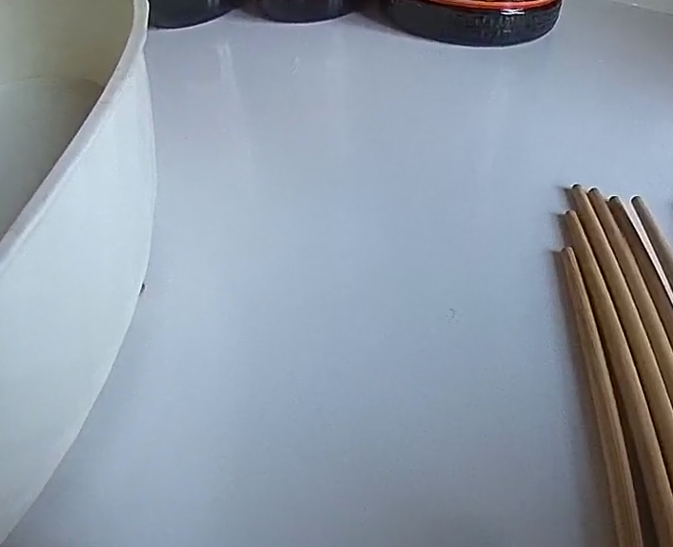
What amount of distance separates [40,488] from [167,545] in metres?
0.040

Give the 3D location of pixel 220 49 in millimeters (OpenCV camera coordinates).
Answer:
(-64, -123, 296)

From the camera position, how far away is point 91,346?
14.2 cm

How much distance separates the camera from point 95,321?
14.1 cm

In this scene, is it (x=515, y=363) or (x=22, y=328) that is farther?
(x=515, y=363)

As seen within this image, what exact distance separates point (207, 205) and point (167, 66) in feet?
0.400

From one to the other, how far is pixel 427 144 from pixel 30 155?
160 mm

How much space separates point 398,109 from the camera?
0.248 m

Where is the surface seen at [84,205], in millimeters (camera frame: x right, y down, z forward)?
(-55, -17, 120)

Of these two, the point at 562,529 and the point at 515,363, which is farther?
the point at 515,363

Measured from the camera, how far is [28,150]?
0.214 metres

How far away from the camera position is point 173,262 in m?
0.200

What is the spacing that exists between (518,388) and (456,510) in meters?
0.042

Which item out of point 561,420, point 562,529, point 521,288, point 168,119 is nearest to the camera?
point 562,529

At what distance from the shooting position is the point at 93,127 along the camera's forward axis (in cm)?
11.7

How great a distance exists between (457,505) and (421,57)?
21.8 cm

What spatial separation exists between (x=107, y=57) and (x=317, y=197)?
0.111m

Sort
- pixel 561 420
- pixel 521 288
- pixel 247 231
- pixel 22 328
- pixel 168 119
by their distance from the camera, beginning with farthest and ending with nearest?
1. pixel 168 119
2. pixel 247 231
3. pixel 521 288
4. pixel 561 420
5. pixel 22 328

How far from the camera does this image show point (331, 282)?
18.9 centimetres

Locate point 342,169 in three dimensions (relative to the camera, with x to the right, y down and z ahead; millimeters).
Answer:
(2, -40, 224)

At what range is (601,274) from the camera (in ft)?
0.604

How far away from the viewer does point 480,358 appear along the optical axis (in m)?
0.167
